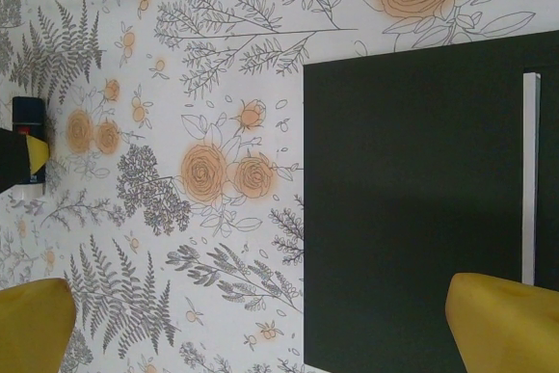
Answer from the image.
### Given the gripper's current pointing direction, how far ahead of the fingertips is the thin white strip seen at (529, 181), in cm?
6.9 cm

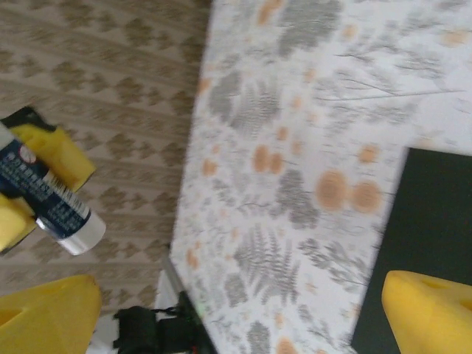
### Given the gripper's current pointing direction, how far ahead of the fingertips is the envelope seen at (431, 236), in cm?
9.2 cm

